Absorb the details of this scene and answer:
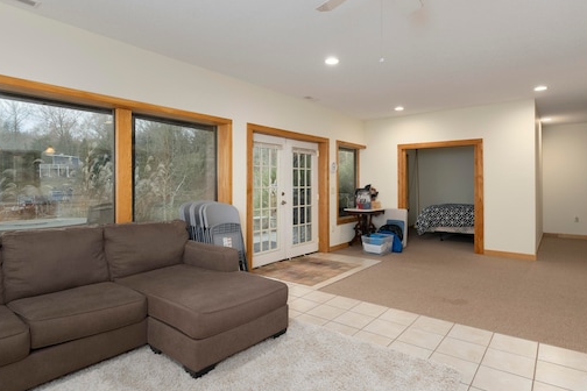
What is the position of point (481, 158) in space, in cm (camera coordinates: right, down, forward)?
(330, -65, 589)

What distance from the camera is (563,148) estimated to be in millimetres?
7628

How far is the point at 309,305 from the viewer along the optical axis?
11.8ft

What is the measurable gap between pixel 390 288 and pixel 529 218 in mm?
3058

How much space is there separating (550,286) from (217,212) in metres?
4.10

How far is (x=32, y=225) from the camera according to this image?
3092 mm

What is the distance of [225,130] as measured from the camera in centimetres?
447

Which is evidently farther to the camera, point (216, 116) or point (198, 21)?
point (216, 116)

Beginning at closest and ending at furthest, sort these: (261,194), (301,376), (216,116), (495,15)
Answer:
1. (301,376)
2. (495,15)
3. (216,116)
4. (261,194)

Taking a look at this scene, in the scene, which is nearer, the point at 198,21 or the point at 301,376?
the point at 301,376

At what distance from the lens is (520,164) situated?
552 centimetres

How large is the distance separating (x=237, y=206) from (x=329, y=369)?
262cm

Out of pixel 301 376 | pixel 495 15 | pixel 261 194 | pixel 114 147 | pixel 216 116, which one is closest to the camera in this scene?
pixel 301 376

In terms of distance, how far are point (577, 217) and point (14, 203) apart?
387 inches

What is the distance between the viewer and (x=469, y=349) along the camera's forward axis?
2625mm

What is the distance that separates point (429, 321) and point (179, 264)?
7.85 ft

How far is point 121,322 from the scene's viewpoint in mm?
2427

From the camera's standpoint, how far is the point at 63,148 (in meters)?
3.25

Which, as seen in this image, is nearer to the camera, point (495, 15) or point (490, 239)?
point (495, 15)

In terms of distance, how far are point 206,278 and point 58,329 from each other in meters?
1.00

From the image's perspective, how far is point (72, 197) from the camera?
331 centimetres

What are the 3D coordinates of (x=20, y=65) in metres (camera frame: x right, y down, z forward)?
(-2.20, -1.05, 2.80)

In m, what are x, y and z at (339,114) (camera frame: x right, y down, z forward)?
(0.89, -1.57, 6.53)
